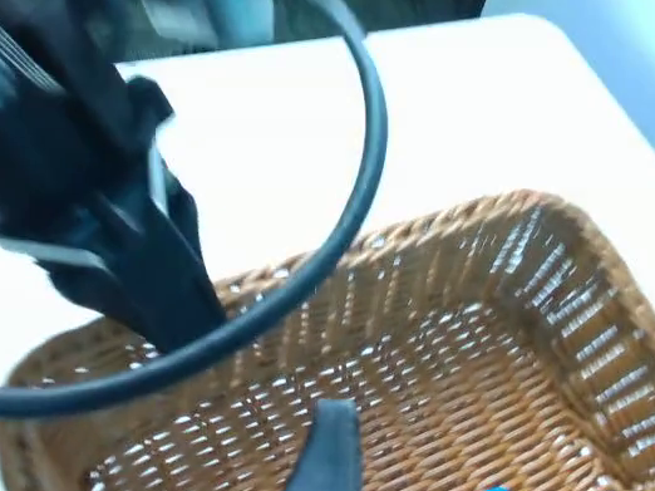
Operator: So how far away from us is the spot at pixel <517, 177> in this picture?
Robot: 641 mm
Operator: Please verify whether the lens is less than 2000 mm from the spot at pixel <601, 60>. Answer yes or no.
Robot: yes
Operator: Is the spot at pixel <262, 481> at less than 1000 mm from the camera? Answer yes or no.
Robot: yes
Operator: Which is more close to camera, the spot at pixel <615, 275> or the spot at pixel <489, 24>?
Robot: the spot at pixel <615, 275>
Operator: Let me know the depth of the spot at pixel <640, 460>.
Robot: 449 mm
